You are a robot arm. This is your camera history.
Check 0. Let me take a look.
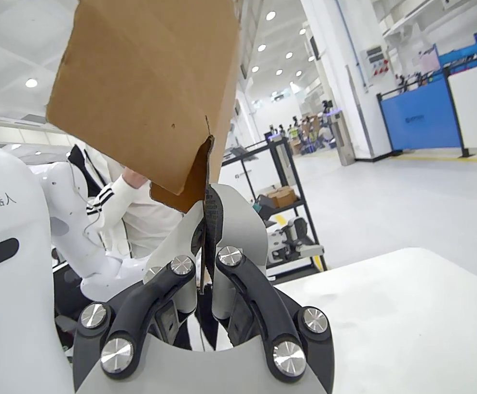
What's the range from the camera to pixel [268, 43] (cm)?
520.4 cm

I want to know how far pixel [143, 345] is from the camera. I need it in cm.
6.0 cm

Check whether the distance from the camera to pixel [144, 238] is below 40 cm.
no

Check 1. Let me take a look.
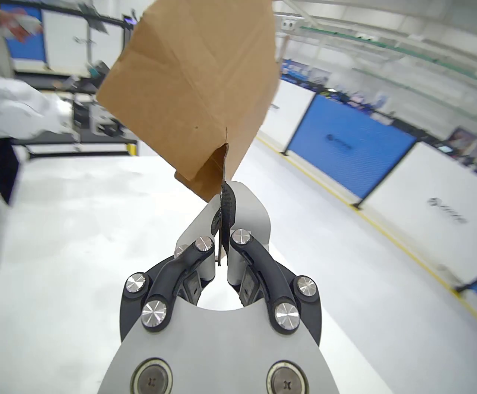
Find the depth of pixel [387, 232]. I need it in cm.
215.3 cm

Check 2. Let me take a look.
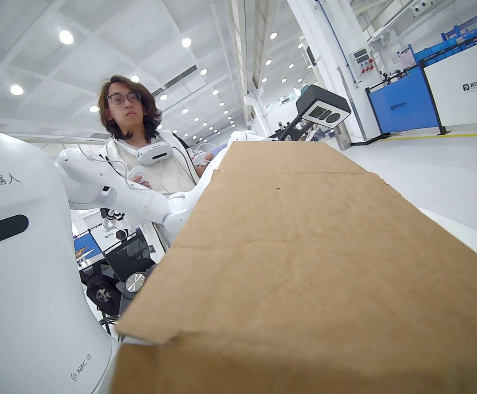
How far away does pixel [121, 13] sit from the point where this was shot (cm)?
246.7 cm

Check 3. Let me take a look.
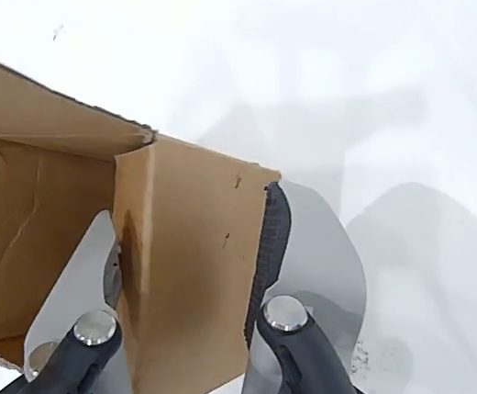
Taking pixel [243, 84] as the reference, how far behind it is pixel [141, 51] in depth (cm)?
4.8 cm

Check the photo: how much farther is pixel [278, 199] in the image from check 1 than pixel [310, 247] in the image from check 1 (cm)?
43.4 cm

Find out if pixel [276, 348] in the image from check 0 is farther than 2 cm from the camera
yes

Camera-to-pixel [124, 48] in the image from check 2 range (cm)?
302.7 cm

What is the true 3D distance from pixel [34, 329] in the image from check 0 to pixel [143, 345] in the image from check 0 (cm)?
33.0 cm

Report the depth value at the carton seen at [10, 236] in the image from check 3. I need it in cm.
16.1 cm

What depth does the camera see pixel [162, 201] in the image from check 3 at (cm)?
11.5 cm

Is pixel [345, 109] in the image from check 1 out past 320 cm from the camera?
no

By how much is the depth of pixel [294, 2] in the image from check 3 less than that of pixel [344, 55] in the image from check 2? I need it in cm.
255.7 cm

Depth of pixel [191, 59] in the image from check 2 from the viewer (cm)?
388.0 cm

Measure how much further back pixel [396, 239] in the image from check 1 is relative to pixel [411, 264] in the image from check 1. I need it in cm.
27.6 cm

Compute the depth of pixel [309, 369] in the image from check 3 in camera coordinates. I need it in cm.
7.6 cm

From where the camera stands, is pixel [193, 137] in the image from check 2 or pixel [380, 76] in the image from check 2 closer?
pixel [380, 76] in the image from check 2

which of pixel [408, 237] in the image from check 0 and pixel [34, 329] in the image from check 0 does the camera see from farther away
pixel [408, 237] in the image from check 0

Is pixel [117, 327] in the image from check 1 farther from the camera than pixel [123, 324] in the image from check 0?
yes

